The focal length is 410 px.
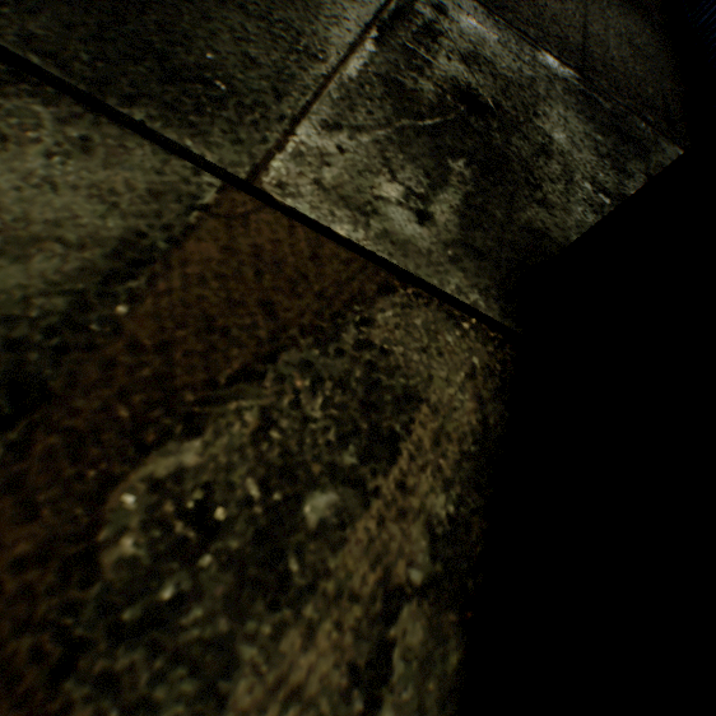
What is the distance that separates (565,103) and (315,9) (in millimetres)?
2678

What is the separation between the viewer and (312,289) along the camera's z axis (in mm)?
2073

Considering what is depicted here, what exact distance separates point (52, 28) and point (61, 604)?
8.87ft

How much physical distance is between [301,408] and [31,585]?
1.02 meters

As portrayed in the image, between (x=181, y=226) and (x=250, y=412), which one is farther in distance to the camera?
(x=181, y=226)

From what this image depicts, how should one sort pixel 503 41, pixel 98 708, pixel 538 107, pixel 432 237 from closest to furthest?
pixel 98 708
pixel 432 237
pixel 538 107
pixel 503 41

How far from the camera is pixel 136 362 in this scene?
164 centimetres

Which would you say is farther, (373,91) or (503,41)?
(503,41)

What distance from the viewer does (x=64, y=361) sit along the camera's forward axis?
155 cm

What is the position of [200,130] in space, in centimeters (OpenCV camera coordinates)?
(-85, -124, 224)

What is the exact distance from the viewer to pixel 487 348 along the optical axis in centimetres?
234

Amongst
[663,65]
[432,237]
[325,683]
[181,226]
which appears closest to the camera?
[325,683]

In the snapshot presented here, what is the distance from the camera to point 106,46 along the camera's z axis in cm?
224

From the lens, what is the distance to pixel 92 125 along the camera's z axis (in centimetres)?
201

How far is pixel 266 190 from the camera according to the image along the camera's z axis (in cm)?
223

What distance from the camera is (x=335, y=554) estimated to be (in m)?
1.60

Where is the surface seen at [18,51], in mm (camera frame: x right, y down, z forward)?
(-1647, -1491, 2029)

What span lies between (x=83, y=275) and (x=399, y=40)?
10.8 feet

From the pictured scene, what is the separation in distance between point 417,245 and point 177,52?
1798 mm

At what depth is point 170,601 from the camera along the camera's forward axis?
1.37 meters

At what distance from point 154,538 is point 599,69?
6633 millimetres

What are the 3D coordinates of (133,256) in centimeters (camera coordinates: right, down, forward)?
(-98, -44, 181)

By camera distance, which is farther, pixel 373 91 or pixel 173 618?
pixel 373 91
